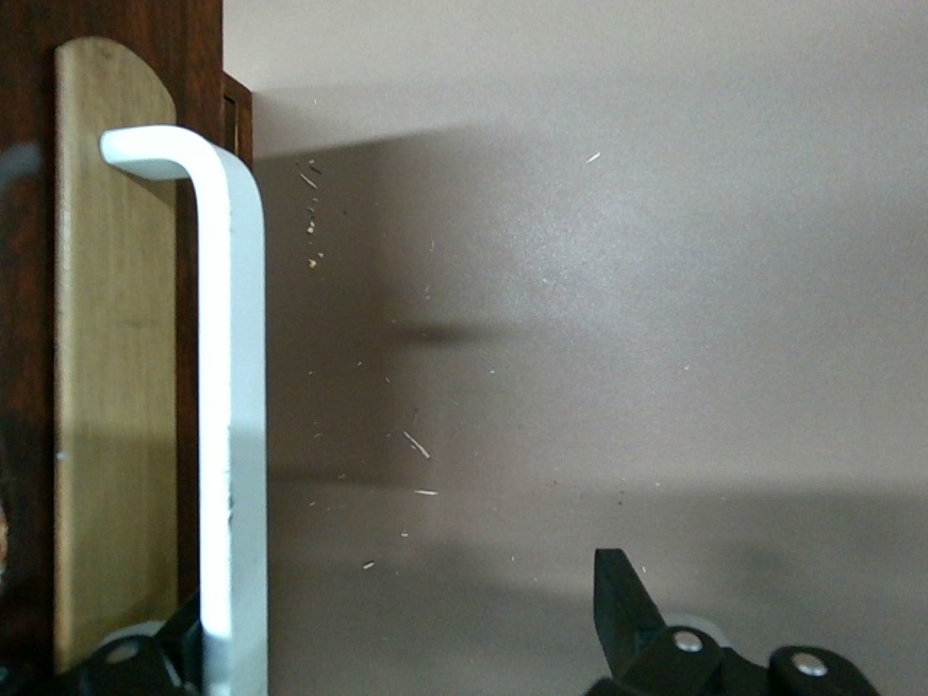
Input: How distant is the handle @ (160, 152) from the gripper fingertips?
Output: roughly 12.7 cm
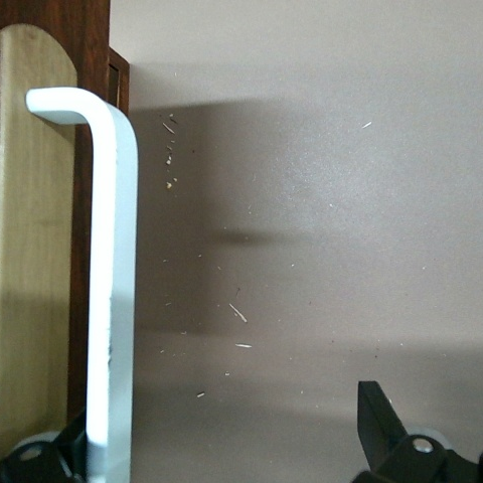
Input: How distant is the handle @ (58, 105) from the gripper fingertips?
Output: roughly 12.7 cm
